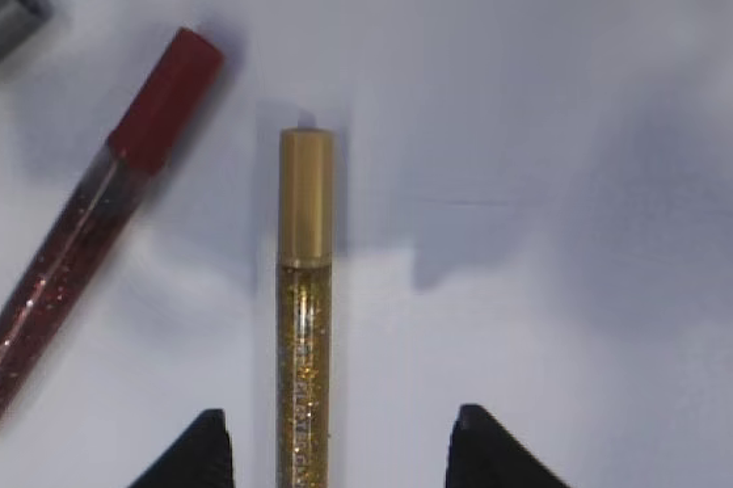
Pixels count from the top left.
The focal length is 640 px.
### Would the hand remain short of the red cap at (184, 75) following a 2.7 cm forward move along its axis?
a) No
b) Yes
b

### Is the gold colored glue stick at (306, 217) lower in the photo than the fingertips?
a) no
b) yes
a

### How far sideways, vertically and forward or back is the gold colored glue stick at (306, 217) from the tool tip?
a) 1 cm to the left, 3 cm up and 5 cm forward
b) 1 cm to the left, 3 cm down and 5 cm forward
a

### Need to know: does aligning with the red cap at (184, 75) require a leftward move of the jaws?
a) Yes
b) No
a

